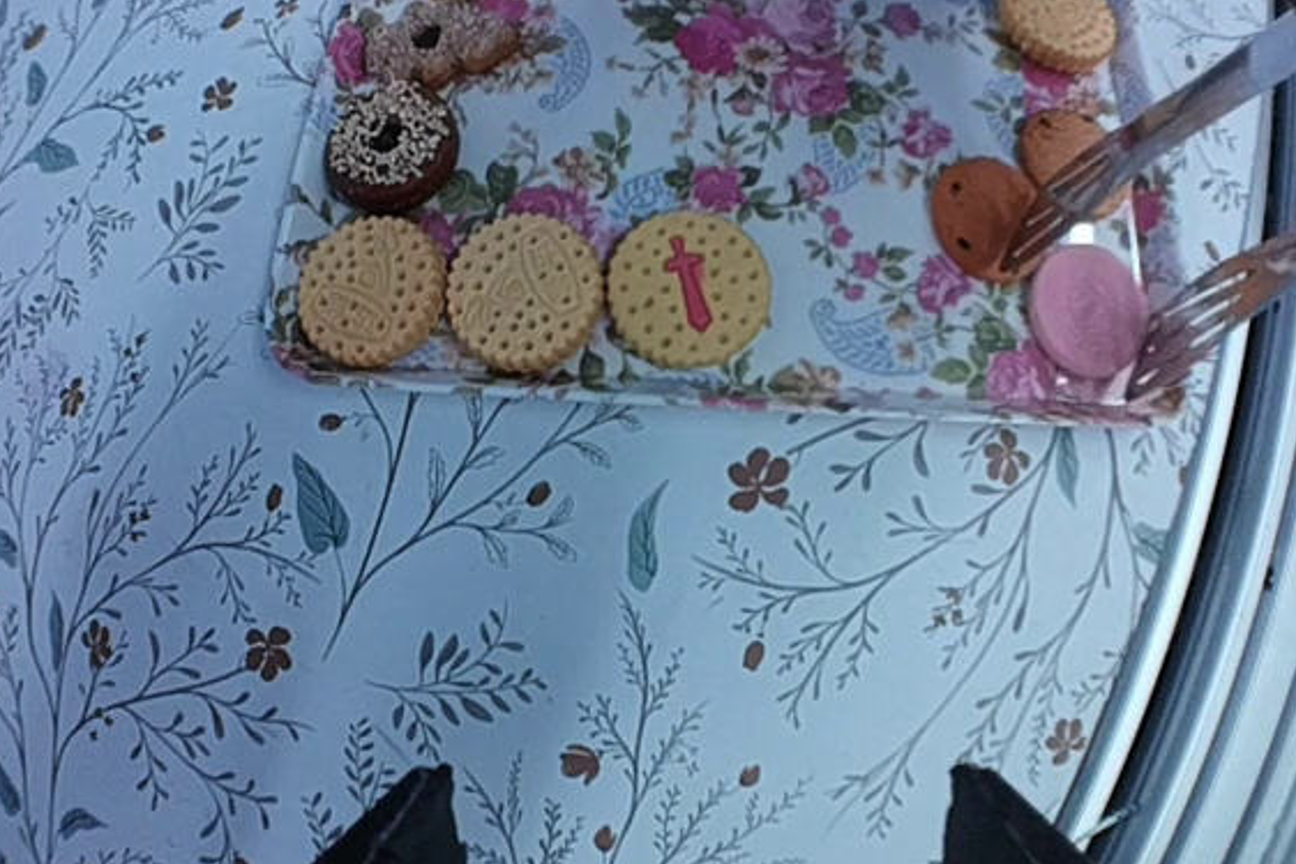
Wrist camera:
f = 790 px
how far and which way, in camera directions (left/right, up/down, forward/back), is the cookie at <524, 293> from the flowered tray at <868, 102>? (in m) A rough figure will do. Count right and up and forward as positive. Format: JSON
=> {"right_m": -0.11, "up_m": -0.07, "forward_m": -0.02}
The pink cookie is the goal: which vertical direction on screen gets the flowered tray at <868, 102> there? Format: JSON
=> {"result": "down"}
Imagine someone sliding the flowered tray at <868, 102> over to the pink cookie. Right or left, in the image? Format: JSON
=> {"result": "right"}
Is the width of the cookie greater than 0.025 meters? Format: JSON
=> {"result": true}
